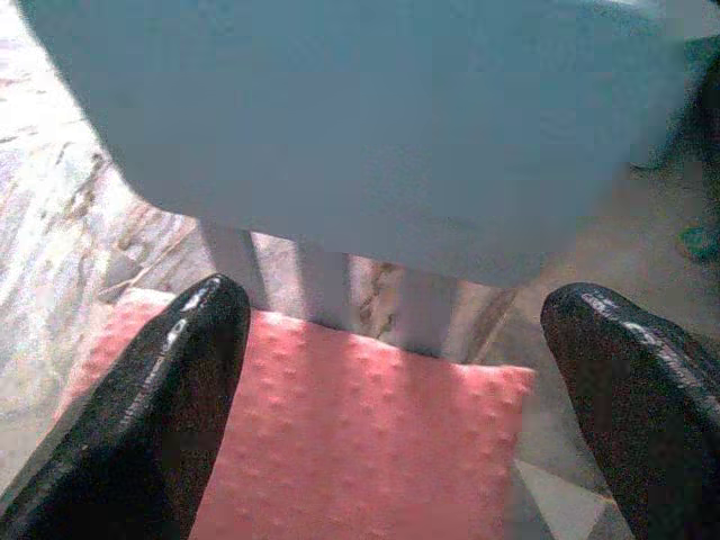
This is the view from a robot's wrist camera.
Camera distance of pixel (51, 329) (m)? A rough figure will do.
roughly 0.86 m
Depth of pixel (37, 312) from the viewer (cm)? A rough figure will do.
roughly 89 cm
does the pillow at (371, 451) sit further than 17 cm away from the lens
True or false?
true
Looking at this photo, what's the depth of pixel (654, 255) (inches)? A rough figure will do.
roughly 33 in
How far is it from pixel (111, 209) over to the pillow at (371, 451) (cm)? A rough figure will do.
roughly 90 cm
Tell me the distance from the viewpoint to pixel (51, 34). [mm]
roughly 276 mm
